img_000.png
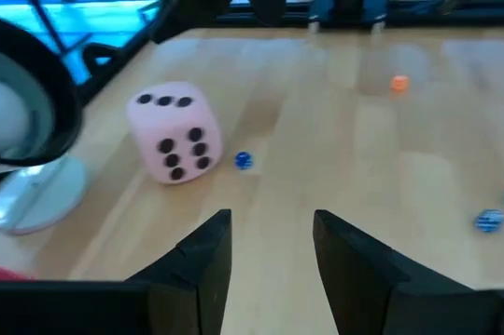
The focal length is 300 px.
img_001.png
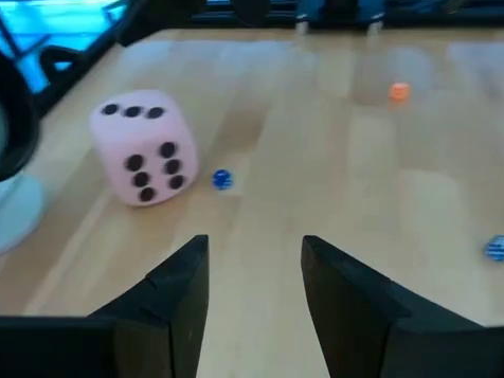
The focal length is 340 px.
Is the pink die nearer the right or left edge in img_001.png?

left

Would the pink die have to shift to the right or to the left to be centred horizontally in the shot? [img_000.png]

right

